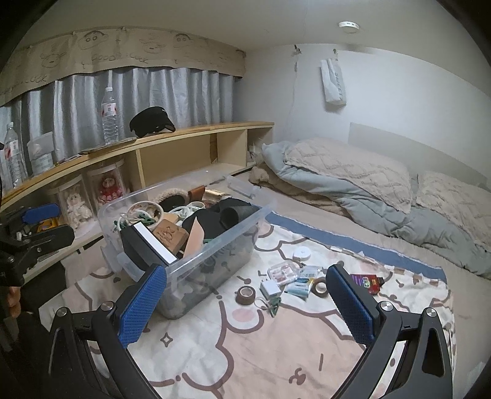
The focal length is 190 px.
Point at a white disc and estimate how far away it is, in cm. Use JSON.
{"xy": [302, 253], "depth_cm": 54.8}
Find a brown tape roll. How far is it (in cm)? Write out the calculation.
Location: (245, 295)
Opposite edges: (236, 293), (255, 297)
Apparent size = √((255 - 236)² + (297 - 293)²) = 19 px
True size ≈ 4.3 cm
Depth = focal length × true size / apparent size = 190 × 4.3 / 19 = 43.0 cm
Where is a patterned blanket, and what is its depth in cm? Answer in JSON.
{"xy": [261, 353], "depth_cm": 28.7}
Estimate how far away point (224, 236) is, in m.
0.329
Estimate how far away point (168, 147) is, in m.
0.950
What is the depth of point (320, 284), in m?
0.411
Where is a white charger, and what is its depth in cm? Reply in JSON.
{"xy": [270, 288], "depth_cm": 42.4}
